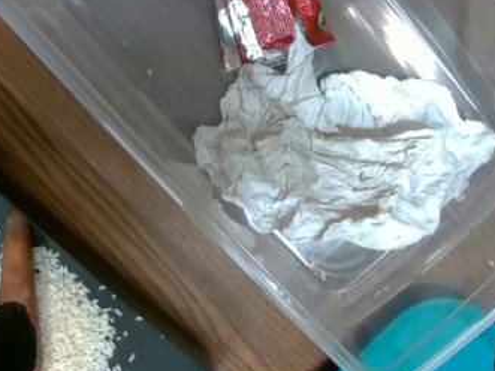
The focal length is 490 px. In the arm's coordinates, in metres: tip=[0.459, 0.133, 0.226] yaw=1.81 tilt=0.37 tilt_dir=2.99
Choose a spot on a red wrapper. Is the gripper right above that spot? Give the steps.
Red wrapper: pixel (268, 2)
Where the gripper would land: (219, 180)
Error right in the image: about 0.028 m
Error up in the image: about 0.101 m
Image right, in the arm's axes = (cos(yaw), sin(yaw)) = (cos(1.81), sin(1.81)) = (-0.237, 0.972)
Image up, in the arm's axes = (-sin(yaw), cos(yaw)) = (-0.972, -0.237)
Move = error right * image right + error up * image up = 0.028 * (-0.237, 0.972) + 0.101 * (-0.972, -0.237) = (-0.105, 0.003) m
New position = tip + move = (0.459, 0.133) + (-0.105, 0.003) = (0.354, 0.136) m
Distance to move = sqrt((-0.105)^2 + 0.003^2) = 0.105 m
Lined up (within 0.02 m)? 0.105 >= 0.02, so no
